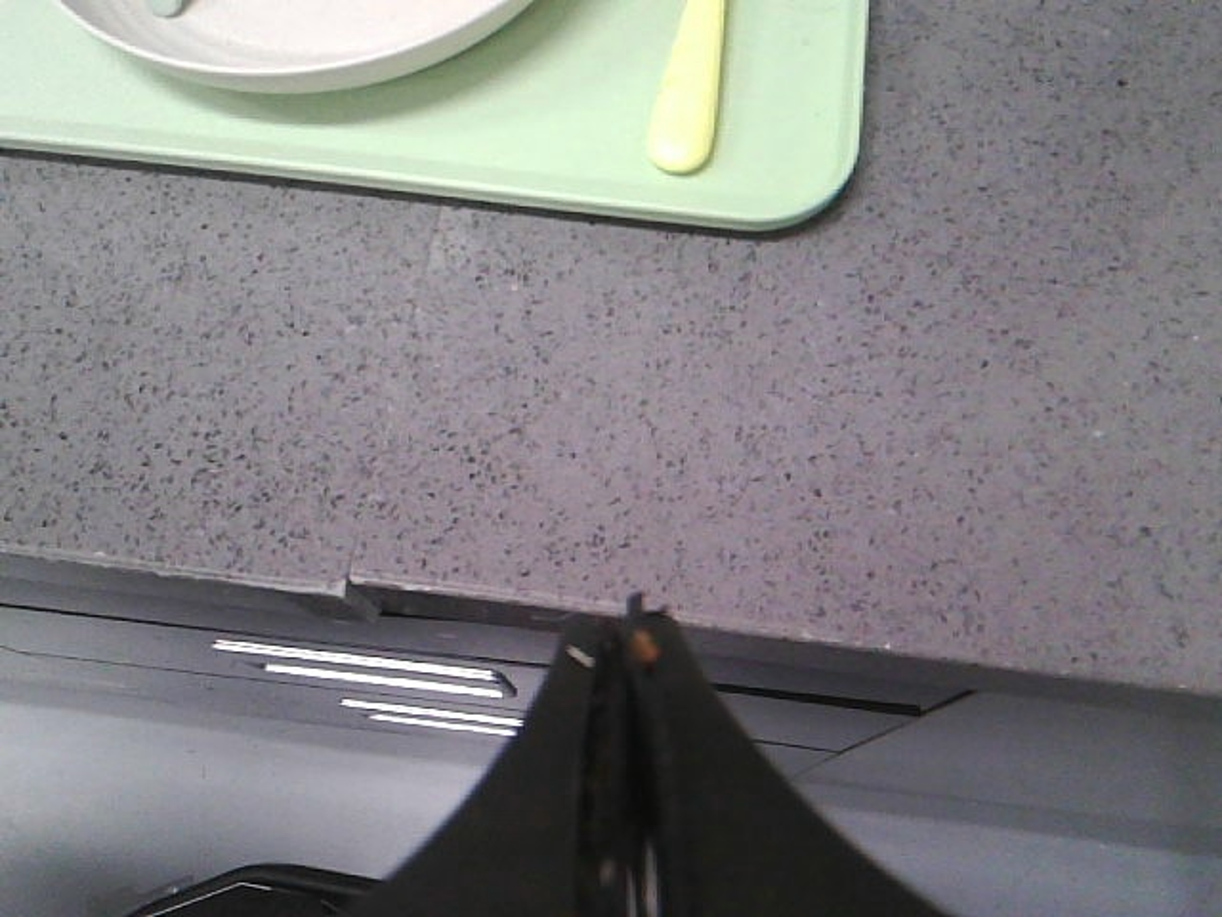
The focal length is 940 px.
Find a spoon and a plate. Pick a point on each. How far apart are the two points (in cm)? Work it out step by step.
Spoon: pixel (684, 109), depth ≈ 33.5 cm
Plate: pixel (252, 46), depth ≈ 35.9 cm
Offset across the image ≈ 16.4 cm
Depth offset = 35.9 − 33.5 = 2.4 cm
Straight-line distance = √(offset across the image² + depth offset²) = √(16.4² + 2.4²) = 16.6 cm
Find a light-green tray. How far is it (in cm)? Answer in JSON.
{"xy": [531, 119], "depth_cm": 34.1}
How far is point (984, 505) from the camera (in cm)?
27.9
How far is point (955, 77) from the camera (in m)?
0.34
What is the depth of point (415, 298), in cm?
31.5
